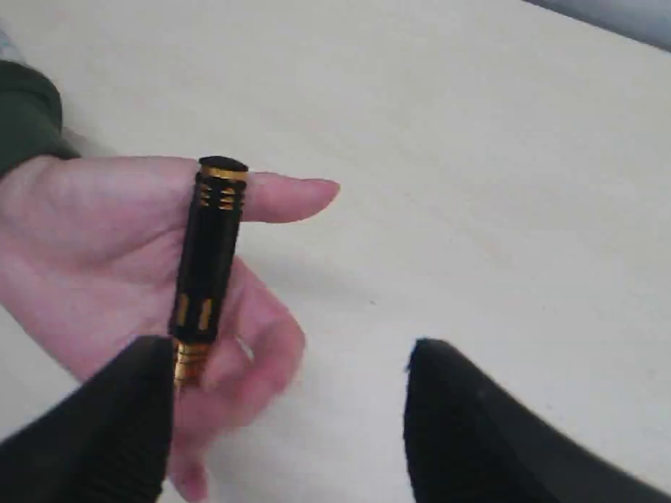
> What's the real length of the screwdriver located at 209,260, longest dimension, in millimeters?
76
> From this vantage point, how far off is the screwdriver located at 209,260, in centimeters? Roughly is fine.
21
